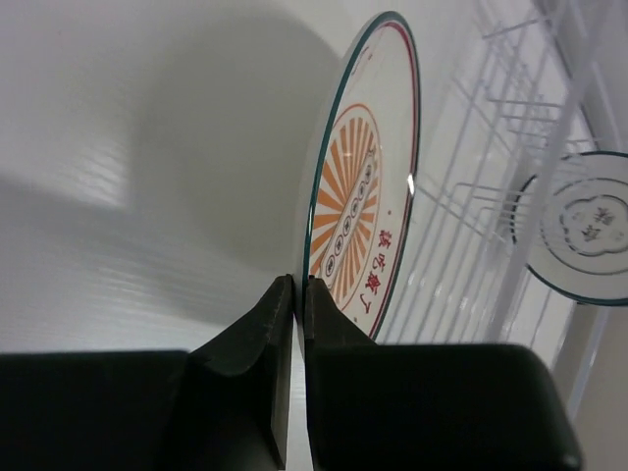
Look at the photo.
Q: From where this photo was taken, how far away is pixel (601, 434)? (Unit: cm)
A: 86.5 centimeters.
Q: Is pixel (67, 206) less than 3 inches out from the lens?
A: No.
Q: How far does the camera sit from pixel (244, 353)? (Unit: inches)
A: 2.9 inches.
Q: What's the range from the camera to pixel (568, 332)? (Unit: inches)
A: 38.0 inches.
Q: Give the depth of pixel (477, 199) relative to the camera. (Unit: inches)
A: 17.3 inches.
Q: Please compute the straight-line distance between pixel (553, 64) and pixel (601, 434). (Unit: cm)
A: 83.6 centimeters.
